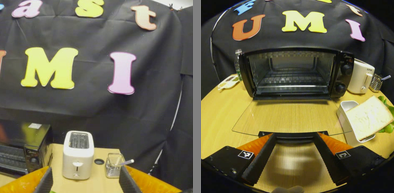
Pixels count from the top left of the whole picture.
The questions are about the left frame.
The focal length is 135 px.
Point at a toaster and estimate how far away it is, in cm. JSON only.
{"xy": [76, 153], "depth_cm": 46.1}
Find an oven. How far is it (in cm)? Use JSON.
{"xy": [8, 145], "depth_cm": 40.3}
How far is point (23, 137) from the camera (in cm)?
45.6
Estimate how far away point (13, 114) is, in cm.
82.3
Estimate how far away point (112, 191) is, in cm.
43.0
